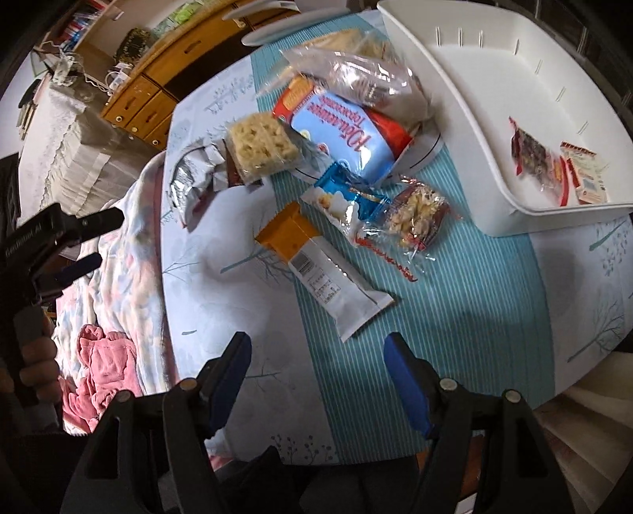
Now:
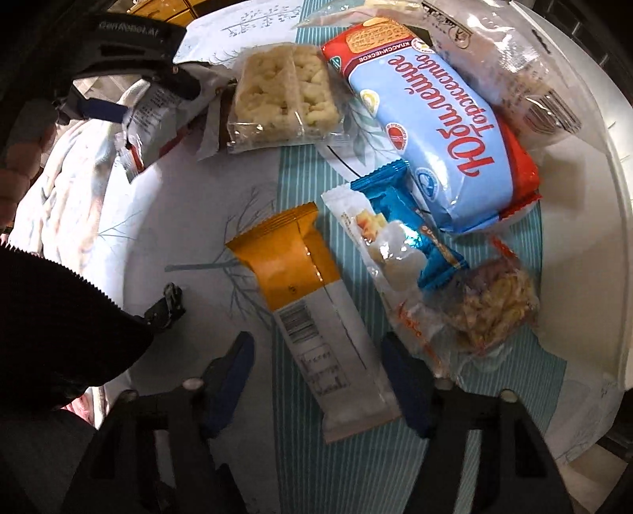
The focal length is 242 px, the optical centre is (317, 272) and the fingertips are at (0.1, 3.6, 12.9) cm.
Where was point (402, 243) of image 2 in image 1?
[342, 201]
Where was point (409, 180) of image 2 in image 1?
[343, 169]
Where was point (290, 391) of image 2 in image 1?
[312, 315]
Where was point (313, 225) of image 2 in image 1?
[299, 212]
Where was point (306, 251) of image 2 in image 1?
[297, 225]
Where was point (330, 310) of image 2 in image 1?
[317, 250]
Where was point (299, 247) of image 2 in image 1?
[293, 225]
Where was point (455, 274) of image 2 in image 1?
[382, 207]
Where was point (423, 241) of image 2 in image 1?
[353, 195]
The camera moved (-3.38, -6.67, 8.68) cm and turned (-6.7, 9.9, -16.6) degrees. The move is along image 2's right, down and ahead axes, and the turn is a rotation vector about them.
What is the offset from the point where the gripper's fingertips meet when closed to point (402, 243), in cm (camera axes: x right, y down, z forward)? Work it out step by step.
Same point in image 1: (342, 201)
Lens distortion: small
Without the rotation = (342, 201) rotated by (6.7, -9.9, 16.6) degrees = (325, 175)
Parallax in x = 325 - 402 = -77 px
Pixels from centre = 325 - 317 = 8 px
Depth = (focal length * move right - pixels from centre * move ahead) / parallax = (242 * (-3.38) - 8 * 8.68) / (-77) = (-817.96 - 69.44) / (-77) = -887.4 / (-77) = 11.5 cm
Right of the camera: about 4.2 cm
Down from the camera: about -1.4 cm
From the fingertips = (right, down, depth) - fingertips = (4.2, -1.4, 11.5) - (0.1, 3.6, 12.9) = (4.1, -5.0, -1.4) cm
Between the fingers? no
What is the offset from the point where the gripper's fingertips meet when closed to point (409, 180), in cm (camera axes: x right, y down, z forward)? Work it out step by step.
Same point in image 1: (343, 169)
Lens distortion: noticeable, but triangulation still works here
Without the rotation = (343, 169) rotated by (6.7, -9.9, 16.6) degrees = (336, 142)
Parallax in x = 336 - 409 = -73 px
Pixels from centre = 336 - 317 = 19 px
Depth = (focal length * move right - pixels from centre * move ahead) / parallax = (242 * (-3.38) - 19 * 8.68) / (-73) = (-817.96 - 164.92) / (-73) = -982.88 / (-73) = 13.5 cm
Right of the camera: about 5.7 cm
Down from the camera: about -5.7 cm
From the fingertips = (right, down, depth) - fingertips = (5.7, -5.7, 13.5) - (0.1, 3.6, 12.9) = (5.6, -9.3, 0.6) cm
Between the fingers? no
